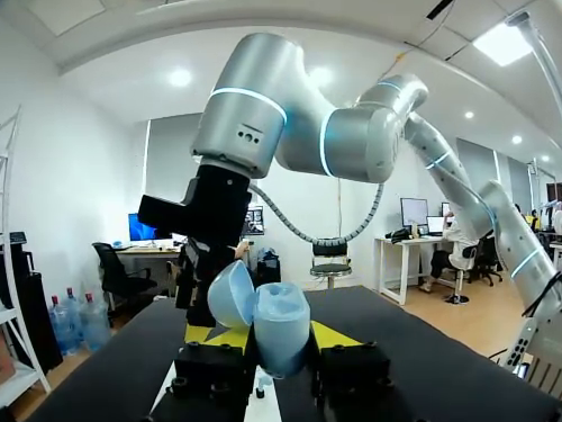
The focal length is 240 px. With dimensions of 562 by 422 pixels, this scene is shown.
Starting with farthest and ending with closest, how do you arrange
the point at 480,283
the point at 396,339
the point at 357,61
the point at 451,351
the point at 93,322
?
the point at 480,283
the point at 357,61
the point at 93,322
the point at 396,339
the point at 451,351

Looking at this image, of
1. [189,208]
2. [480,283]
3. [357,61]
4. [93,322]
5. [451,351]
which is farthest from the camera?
[480,283]

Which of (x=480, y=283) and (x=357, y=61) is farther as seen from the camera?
(x=480, y=283)

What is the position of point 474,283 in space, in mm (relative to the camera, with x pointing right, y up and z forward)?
(2719, -919, 2367)

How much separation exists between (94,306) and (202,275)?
1906 millimetres

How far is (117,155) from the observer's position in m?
2.480

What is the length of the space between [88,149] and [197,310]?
2.741 metres

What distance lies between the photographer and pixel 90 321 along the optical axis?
49.68 inches

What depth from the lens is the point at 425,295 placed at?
7.593 feet

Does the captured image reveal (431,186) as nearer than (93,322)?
No

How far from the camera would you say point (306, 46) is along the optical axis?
67.47 inches

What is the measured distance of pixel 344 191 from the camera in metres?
2.977

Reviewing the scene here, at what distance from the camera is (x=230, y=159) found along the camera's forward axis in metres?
0.227

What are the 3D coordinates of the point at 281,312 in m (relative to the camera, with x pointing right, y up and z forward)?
(0.000, -0.044, 0.096)

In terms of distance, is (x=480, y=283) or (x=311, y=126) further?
(x=480, y=283)

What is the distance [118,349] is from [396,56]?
2.607m

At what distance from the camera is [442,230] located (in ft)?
8.187

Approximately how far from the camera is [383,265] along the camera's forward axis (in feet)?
8.726

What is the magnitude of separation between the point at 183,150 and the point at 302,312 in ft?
10.378

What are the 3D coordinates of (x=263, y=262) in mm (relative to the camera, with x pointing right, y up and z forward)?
(-189, -556, 2509)

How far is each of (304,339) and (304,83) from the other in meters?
0.262

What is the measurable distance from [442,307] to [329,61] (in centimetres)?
268.1

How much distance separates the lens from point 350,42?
1.597 meters
